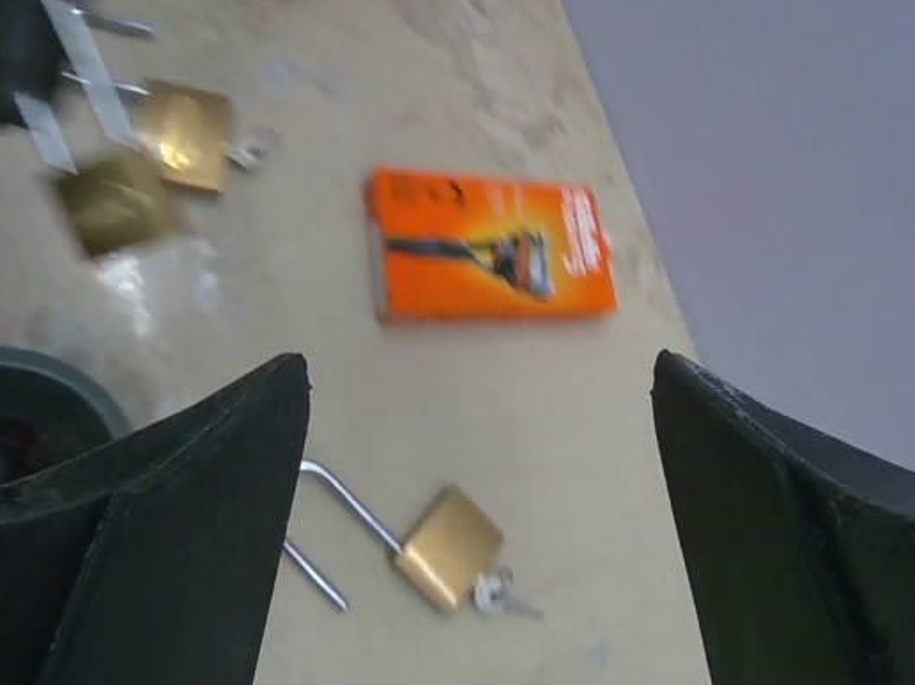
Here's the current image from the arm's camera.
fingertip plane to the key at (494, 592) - 4.1 centimetres
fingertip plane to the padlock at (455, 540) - 6.0 centimetres
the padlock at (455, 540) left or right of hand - left
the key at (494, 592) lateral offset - 0.6 centimetres to the right
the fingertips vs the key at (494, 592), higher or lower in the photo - higher
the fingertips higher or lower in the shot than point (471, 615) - higher
